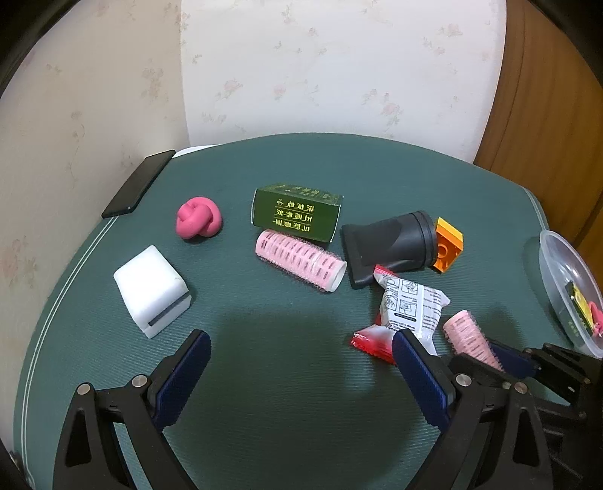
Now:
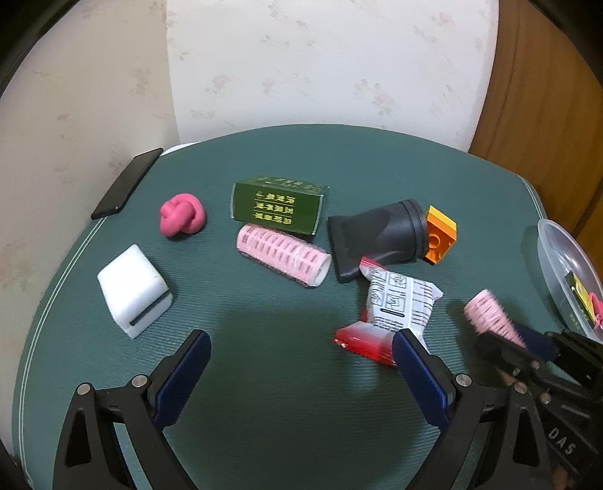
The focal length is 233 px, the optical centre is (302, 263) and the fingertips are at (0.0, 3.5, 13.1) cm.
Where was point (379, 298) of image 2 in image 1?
[393, 304]
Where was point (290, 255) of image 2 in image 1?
[308, 261]
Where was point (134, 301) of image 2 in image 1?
[154, 301]
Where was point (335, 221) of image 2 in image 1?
[348, 230]
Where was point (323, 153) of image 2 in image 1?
[336, 162]
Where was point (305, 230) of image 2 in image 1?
[323, 237]
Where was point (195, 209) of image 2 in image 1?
[212, 213]
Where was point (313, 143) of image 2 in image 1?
[326, 152]
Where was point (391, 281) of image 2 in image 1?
[404, 288]
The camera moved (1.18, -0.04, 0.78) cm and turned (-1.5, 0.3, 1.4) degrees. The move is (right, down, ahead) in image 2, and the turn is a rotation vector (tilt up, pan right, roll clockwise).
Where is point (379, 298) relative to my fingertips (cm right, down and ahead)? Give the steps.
Same point in image 1: (393, 304)
Lens distortion: too large to triangulate
Depth: about 13.7 cm
Right of the camera: about 4.7 cm
Down from the camera: about 2.1 cm
From the fingertips = (right, down, depth) - fingertips = (4.7, 2.1, 13.7) - (0.0, 3.5, 13.1) = (4.7, -1.4, 0.6) cm
Between the fingers? maybe
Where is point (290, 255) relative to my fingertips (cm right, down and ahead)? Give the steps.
Same point in image 1: (308, 261)
Lens distortion: small
With the camera's turn undone = (308, 261) rotated by (1.5, -0.3, -1.4) degrees = (307, 255)
Disparity in x = 307 - 290 = 17 px
Pixels from centre = 307 - 302 = 5 px
Depth = (focal length * move right - pixels from centre * move ahead) / disparity = (233 * 1.18 - 5 * 0.78) / 17 = (274.94 - 3.9) / 17 = 271.04 / 17 = 15.9 cm
Right of the camera = (x - centre x) * depth / focal length = (290 - 302) * 15.9 / 233 = -0.8 cm
Down from the camera = (y - centre y) * depth / focal length = (255 - 263) * 15.9 / 233 = -0.5 cm
From the fingertips = (right, down, depth) - fingertips = (-0.8, -0.5, 15.9) - (0.0, 3.5, 13.1) = (-0.8, -4.0, 2.8) cm
Between the fingers? no
